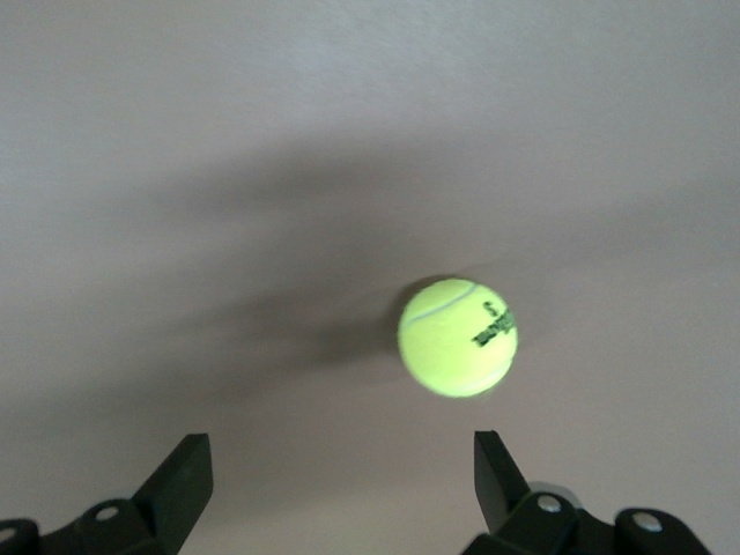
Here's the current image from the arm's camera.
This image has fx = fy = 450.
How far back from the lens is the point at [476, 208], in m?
From the viewpoint of this photo, the point at [476, 208] is 0.277 m away.
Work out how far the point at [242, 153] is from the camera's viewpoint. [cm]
The z-distance from the camera to the point at [242, 153] is 26.1 cm.
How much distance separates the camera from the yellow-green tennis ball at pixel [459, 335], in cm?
The camera sees the yellow-green tennis ball at pixel [459, 335] at a depth of 25.1 cm.
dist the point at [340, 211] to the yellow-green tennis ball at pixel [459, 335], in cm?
The 3D distance between the point at [340, 211] and the yellow-green tennis ball at pixel [459, 335] comes to 10.3 cm.
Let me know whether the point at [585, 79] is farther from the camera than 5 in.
yes
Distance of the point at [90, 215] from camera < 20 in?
yes
